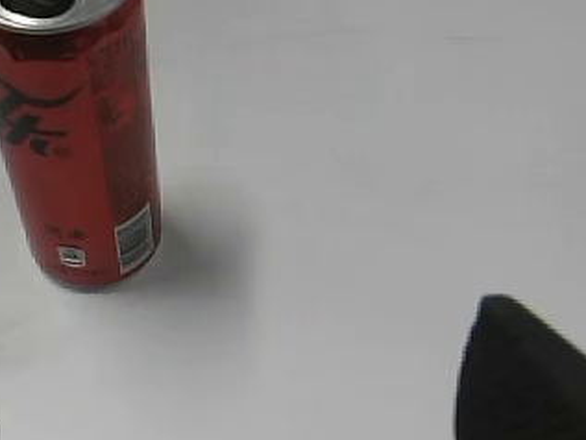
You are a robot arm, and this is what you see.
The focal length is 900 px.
Query: the depth at the spot at <98, 110>?
Result: It's 0.283 m away.
Query: How far does the camera sit from the spot at <311, 204>?
Result: 0.394 m, roughly.
Query: Tell which is farther away: the spot at <572, 374> or the spot at <130, 176>.
Result: The spot at <130, 176> sits farther back.
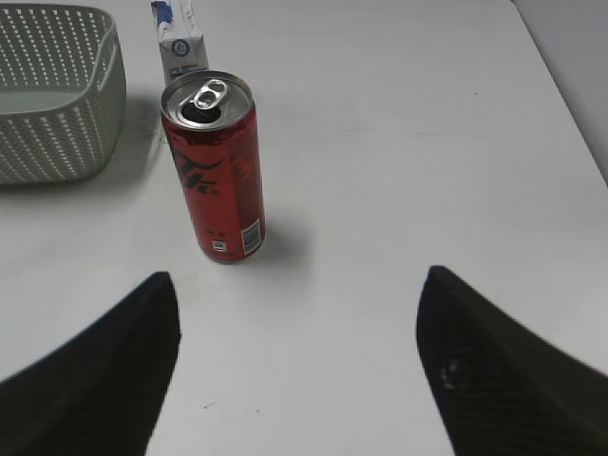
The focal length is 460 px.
Query: the depth at the spot at <206, 37>?
Result: It's 0.562 m away.
Query: How far does the camera sit from the spot at <70, 57>?
Result: 0.466 m, roughly.
Query: Tell which is farther away: the spot at <519, 186> or the spot at <412, 49>.
Result: The spot at <412, 49> sits farther back.
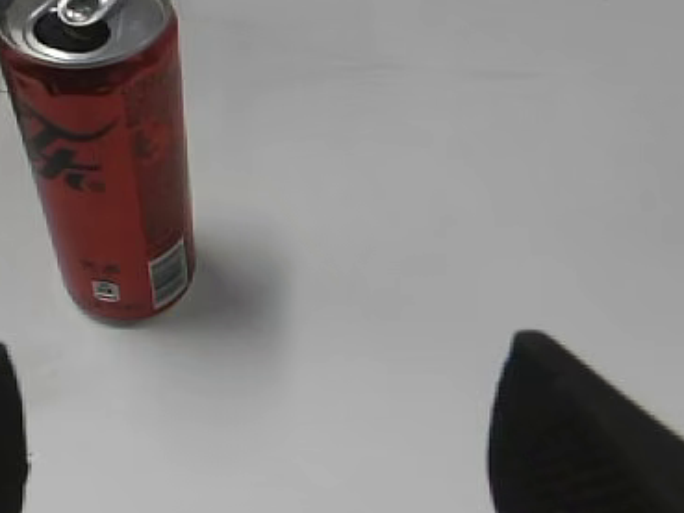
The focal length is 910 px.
Query: the depth at the spot at <655, 21>?
Result: It's 0.496 m away.
Query: How far does the camera sit from the spot at <408, 271>?
Result: 0.388 m, roughly.
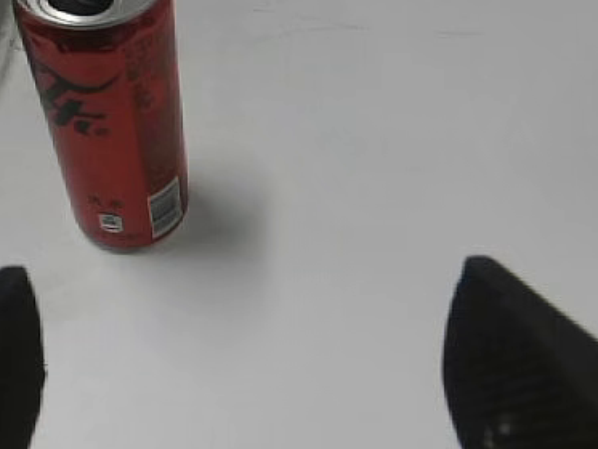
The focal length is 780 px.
Query: the depth at the spot at <348, 310>?
Result: It's 0.353 m away.
Query: How far does the camera sit from the spot at <244, 16>?
Result: 0.458 m, roughly.
